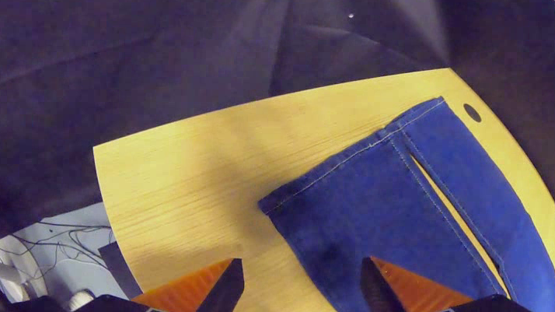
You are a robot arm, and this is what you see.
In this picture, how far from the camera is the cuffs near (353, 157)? The estimated depth of the cuffs near (353, 157) from the camera is 10.4 inches.
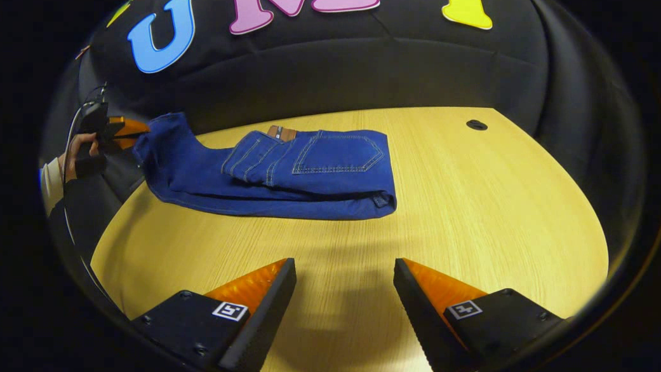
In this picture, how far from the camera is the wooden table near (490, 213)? The estimated depth of the wooden table near (490, 213) from the camera is 8.0 inches.
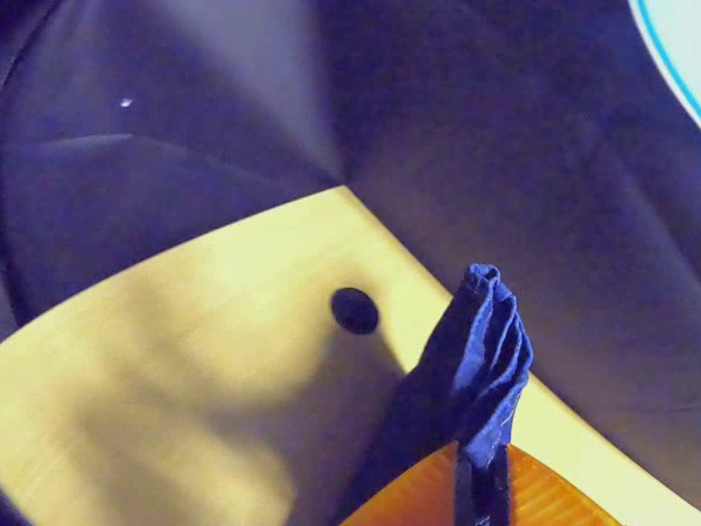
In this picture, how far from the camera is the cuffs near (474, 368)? The estimated depth of the cuffs near (474, 368) from the camera is 6.0 inches.
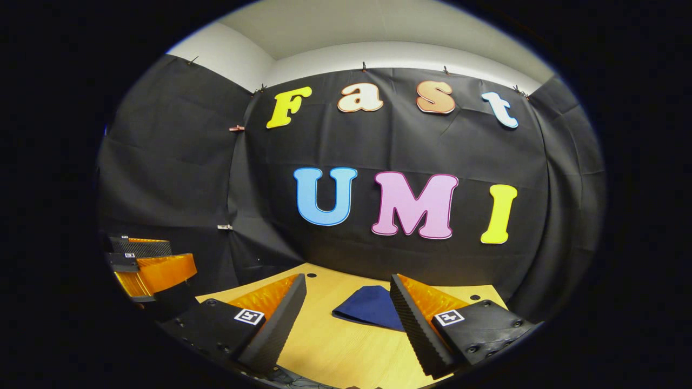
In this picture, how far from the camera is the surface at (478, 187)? The estimated depth of the surface at (478, 187) from the camera is 25.3 inches.
